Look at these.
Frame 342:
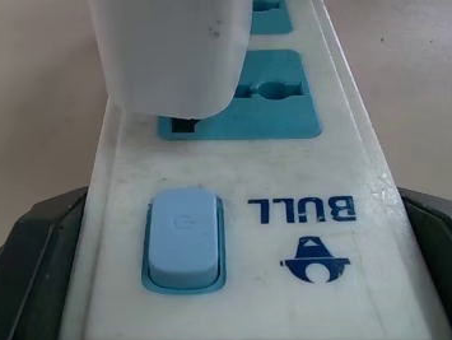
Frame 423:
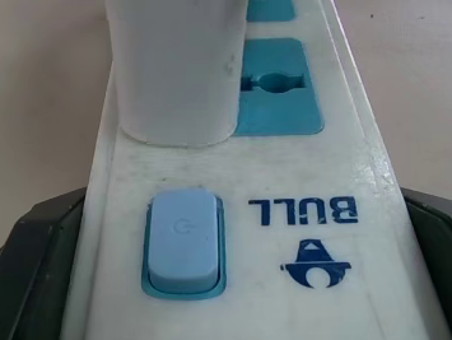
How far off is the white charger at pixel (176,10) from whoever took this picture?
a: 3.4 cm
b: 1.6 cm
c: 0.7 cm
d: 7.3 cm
d: 7.3 cm
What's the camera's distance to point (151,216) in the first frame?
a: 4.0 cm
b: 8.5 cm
b: 8.5 cm
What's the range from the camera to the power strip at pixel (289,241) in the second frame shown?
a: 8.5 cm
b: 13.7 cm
a: 8.5 cm
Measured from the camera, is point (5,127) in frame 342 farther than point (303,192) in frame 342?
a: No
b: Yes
b: Yes
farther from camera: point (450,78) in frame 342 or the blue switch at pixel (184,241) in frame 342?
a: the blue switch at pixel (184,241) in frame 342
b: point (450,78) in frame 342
b: point (450,78) in frame 342
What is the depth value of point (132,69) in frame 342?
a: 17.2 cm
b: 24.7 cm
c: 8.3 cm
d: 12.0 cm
c: 8.3 cm
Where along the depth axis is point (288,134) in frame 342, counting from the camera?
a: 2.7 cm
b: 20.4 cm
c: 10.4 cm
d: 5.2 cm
c: 10.4 cm
